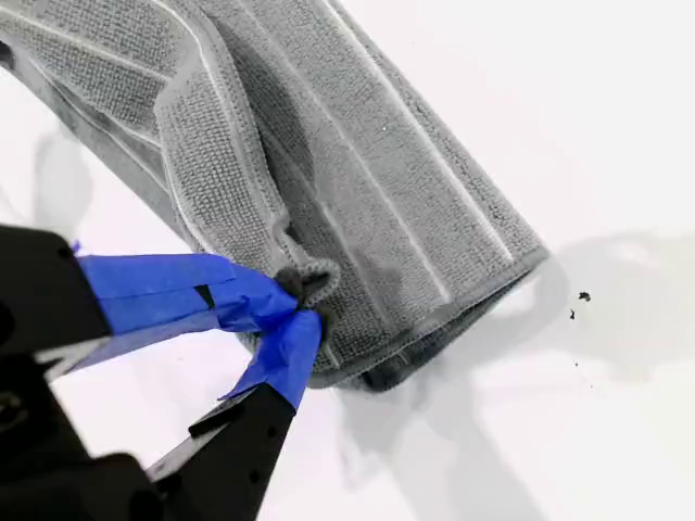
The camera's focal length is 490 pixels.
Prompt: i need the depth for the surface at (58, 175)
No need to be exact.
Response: about 30 cm

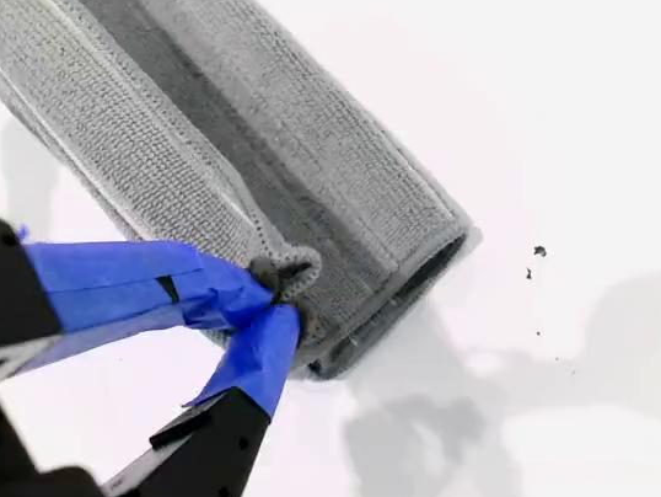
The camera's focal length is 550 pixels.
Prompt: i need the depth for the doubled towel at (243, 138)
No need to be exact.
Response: about 19 cm

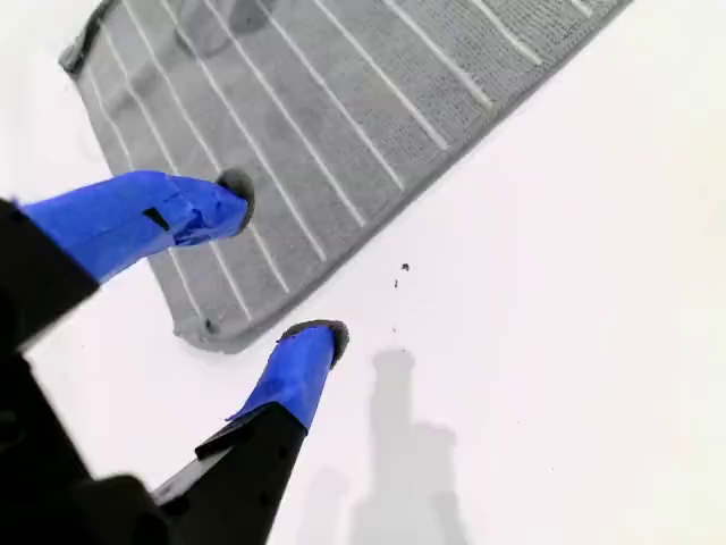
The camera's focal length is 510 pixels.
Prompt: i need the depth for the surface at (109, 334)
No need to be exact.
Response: about 28 cm

